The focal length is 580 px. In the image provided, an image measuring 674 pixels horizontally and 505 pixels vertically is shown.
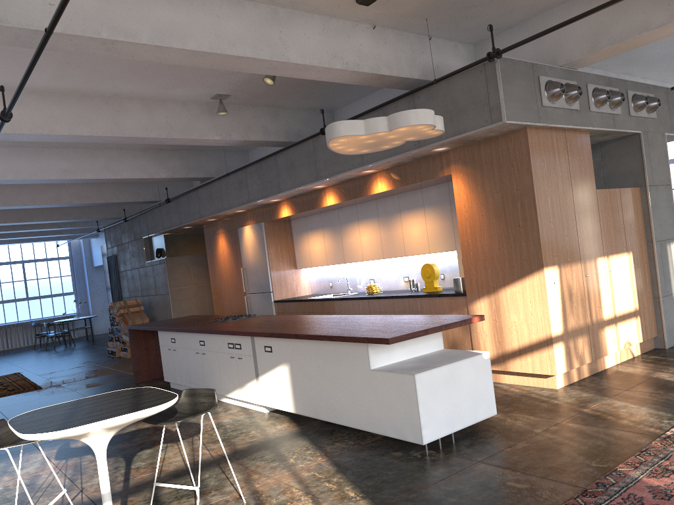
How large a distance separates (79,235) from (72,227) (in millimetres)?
4106

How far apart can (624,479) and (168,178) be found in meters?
9.10

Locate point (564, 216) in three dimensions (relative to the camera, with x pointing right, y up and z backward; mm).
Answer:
(2160, 526, -6216)

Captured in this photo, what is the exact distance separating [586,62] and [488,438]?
160 inches

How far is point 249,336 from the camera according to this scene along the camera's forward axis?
655cm

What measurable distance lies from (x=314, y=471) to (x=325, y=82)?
5131mm

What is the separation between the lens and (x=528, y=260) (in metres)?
6.06

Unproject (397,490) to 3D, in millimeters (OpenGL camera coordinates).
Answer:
(242, -1535, -3960)

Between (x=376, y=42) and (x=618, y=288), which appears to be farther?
(x=618, y=288)

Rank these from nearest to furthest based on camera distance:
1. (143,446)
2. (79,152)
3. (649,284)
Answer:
1. (143,446)
2. (649,284)
3. (79,152)

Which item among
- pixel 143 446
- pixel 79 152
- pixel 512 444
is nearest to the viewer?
pixel 512 444

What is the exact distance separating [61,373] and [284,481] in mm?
9581

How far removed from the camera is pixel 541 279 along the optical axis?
596 cm

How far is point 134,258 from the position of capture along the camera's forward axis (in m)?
14.4

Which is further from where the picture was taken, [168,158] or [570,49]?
[168,158]

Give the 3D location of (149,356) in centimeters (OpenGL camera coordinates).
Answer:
(-358, -154, -984)

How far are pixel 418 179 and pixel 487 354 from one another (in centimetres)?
286

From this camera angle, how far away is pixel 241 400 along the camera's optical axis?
6.90m

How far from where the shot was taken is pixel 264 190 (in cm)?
914

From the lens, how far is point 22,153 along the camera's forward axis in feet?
29.8

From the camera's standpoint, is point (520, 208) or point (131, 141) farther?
point (131, 141)

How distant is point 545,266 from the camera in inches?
234

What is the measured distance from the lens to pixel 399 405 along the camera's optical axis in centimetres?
467
